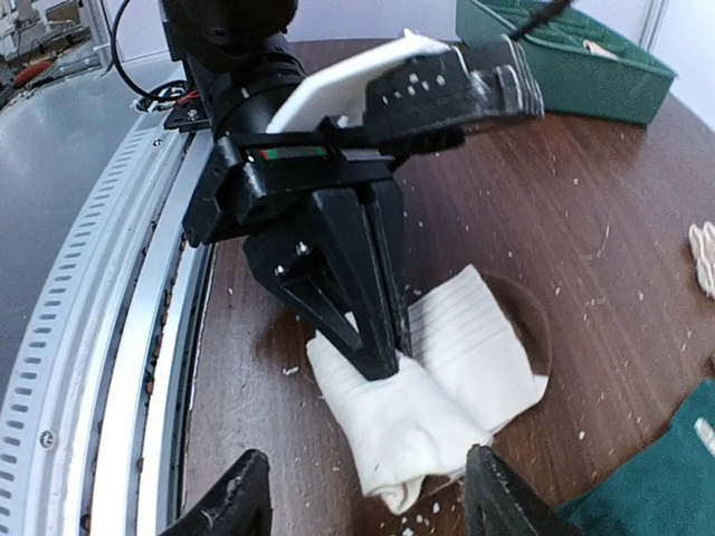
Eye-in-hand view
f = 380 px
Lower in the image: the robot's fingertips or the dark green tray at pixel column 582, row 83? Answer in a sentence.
The robot's fingertips are lower in the image.
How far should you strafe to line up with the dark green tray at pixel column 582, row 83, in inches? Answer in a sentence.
To line the gripper up with the dark green tray at pixel column 582, row 83, it needs to move 9.4 inches to the right.
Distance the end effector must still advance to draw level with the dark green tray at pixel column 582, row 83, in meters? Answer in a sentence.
The fingertips would draw level with the dark green tray at pixel column 582, row 83 after a forward move of 0.321 meters.
